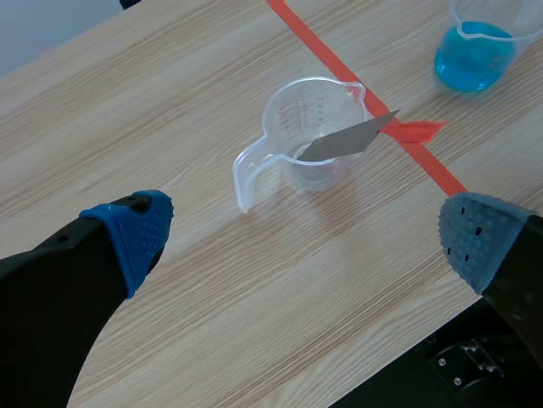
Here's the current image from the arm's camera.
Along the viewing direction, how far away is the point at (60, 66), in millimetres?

481 mm.

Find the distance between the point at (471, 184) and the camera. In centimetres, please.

35.3 cm.

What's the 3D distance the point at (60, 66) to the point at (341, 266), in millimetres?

485 mm.

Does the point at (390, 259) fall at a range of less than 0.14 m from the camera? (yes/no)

No.

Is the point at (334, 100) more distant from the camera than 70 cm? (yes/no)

No.

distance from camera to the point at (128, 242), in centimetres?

9.3 cm.

